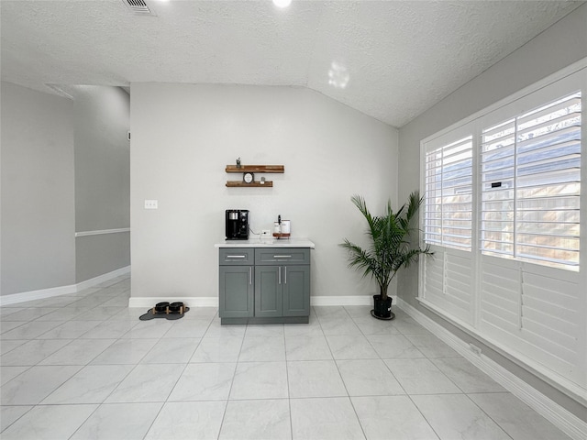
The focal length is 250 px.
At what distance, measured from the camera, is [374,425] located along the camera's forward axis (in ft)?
4.70

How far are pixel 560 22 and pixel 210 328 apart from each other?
3.64m

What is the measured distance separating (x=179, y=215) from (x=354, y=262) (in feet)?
7.77

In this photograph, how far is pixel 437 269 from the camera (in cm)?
256

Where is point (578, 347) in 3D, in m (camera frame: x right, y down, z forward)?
(1.55, 0.70, 1.34)

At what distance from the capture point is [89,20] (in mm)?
2221

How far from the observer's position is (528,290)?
5.34 feet

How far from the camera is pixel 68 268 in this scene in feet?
12.4

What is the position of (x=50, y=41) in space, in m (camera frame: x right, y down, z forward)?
(-2.48, -1.83, 2.52)

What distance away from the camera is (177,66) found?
288cm

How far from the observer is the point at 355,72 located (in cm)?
265

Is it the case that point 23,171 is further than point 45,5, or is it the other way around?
point 23,171

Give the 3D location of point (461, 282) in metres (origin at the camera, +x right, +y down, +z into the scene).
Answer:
(1.53, 0.57, 2.24)

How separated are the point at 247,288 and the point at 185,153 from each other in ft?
6.39

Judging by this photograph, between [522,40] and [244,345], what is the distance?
3199 mm

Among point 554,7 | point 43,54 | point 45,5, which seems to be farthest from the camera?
point 43,54

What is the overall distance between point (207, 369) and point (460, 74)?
3245mm

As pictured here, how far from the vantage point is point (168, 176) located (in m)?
3.25

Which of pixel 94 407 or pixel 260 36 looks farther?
pixel 260 36

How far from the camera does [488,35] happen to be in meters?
1.72

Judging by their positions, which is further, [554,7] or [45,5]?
[45,5]

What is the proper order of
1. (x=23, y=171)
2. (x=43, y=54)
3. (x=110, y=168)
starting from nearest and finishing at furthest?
1. (x=43, y=54)
2. (x=23, y=171)
3. (x=110, y=168)

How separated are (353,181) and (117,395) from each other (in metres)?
3.15
